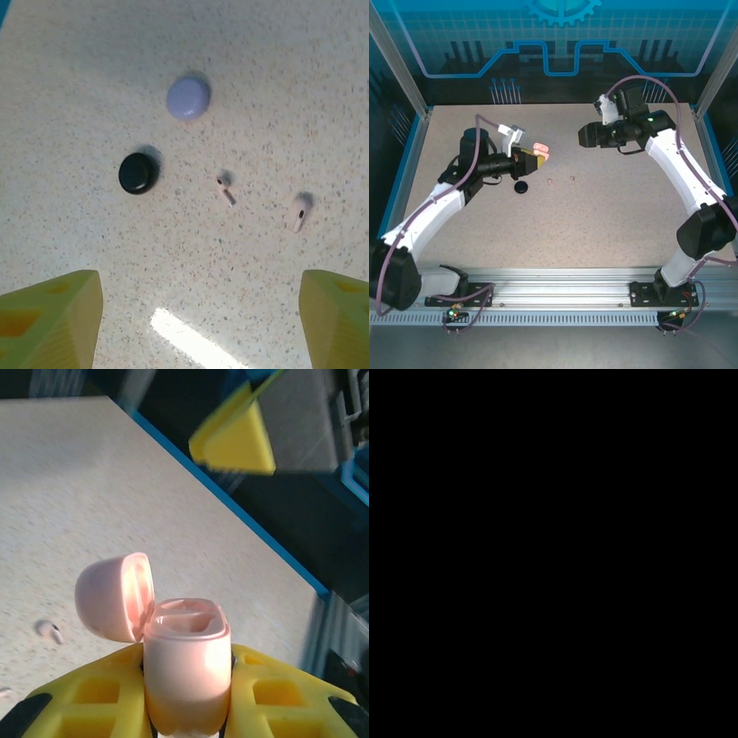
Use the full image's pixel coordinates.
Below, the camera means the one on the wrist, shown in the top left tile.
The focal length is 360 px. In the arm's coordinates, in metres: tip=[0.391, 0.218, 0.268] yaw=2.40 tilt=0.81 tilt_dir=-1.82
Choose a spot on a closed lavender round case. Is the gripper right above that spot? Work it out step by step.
Closed lavender round case: at (188, 97)
Where the gripper would land: (326, 253)
Gap right in the image ≈ -0.125 m
Gap up in the image ≈ 0.163 m
Image right, in the arm's axes = (cos(yaw), sin(yaw)) = (cos(2.40), sin(2.40)) = (-0.737, 0.675)
Image up, in the arm's axes = (-sin(yaw), cos(yaw)) = (-0.675, -0.737)
Move = gap right · image right + gap up · image up = -0.125 · (-0.737, 0.675) + 0.163 · (-0.675, -0.737) = (-0.018, -0.205) m
Target = tip + move = (0.391, 0.218) + (-0.018, -0.205) = (0.373, 0.013) m
Length of the move = √((-0.018)² + (-0.205)²) = 0.206 m
Lined up (within 0.02 m)? 0.206 ≥ 0.02, so no
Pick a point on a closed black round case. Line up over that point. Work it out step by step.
Closed black round case: at (138, 173)
Where the gripper would land: (326, 253)
Gap right in the image ≈ -0.192 m
Gap up in the image ≈ 0.087 m
Image right, in the arm's axes = (cos(yaw), sin(yaw)) = (cos(2.40), sin(2.40)) = (-0.737, 0.675)
Image up, in the arm's axes = (-sin(yaw), cos(yaw)) = (-0.675, -0.737)
Move = gap right · image right + gap up · image up = -0.192 · (-0.737, 0.675) + 0.087 · (-0.675, -0.737) = (0.083, -0.194) m
Target = tip + move = (0.391, 0.218) + (0.083, -0.194) = (0.474, 0.024) m
Length of the move = √(0.083² + (-0.194)²) = 0.211 m
Lined up to begin with (within 0.02 m)? 0.211 ≥ 0.02, so no
